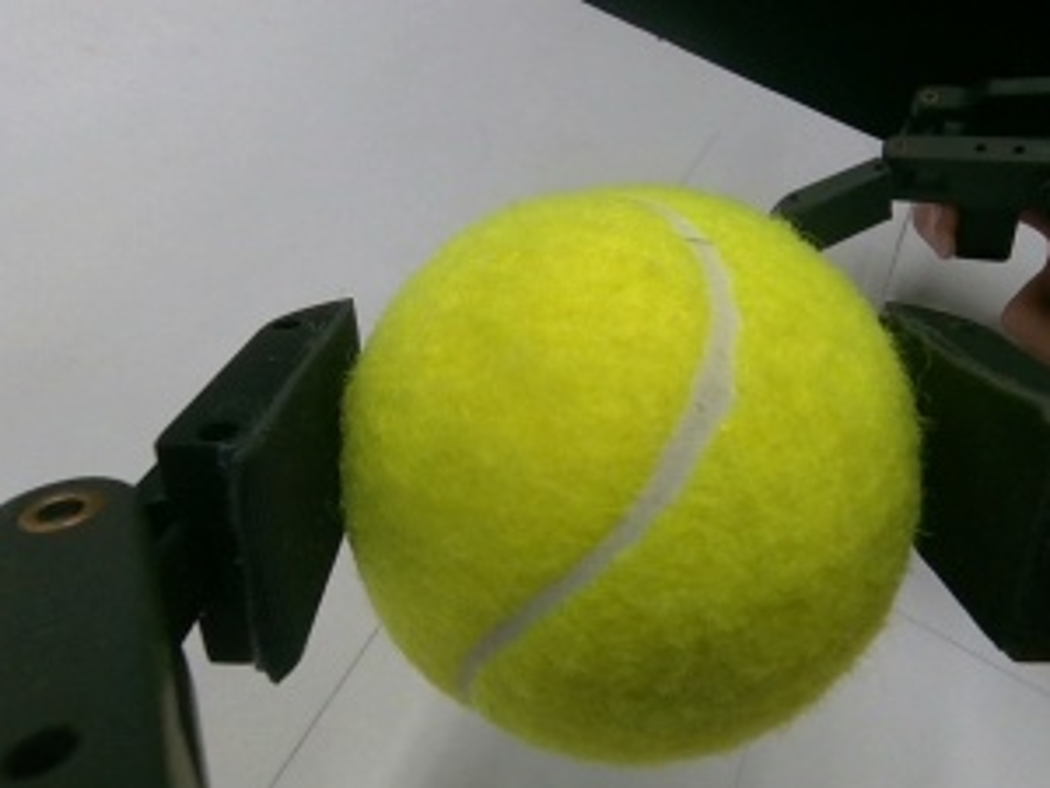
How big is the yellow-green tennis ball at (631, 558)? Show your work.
Real size ≈ 6.4 cm
Edge pixels: (631, 187), (631, 761)
Apparent size = 761 - 187 = 574 px
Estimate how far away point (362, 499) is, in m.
0.087
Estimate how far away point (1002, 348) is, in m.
0.090
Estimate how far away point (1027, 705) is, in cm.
21.2
